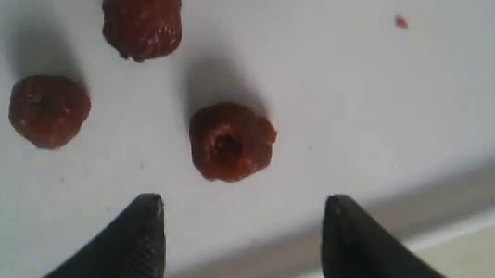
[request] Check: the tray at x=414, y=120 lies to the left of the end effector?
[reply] no
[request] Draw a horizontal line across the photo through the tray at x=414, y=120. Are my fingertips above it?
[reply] no
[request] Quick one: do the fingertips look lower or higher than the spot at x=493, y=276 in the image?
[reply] higher
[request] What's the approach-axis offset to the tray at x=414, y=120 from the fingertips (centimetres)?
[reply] 6 cm
